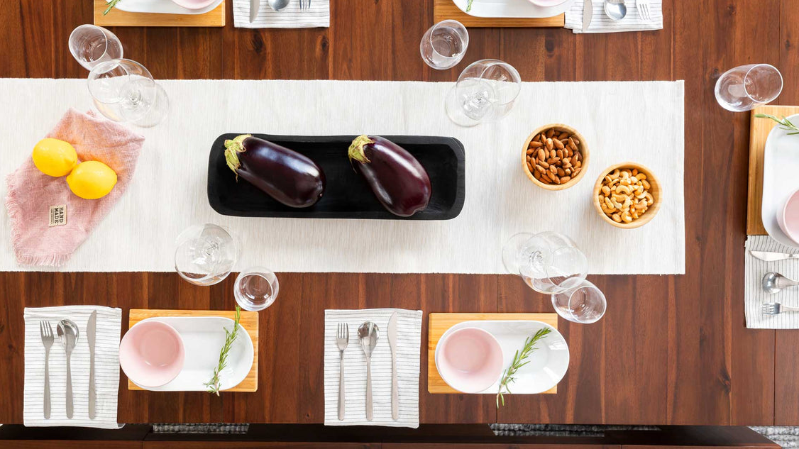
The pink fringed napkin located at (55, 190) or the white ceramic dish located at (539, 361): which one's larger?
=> The pink fringed napkin
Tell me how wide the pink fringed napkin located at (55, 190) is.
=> About 0.6ft
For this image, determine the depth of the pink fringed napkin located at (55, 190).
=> About 4.4ft
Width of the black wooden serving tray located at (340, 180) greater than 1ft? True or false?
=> False
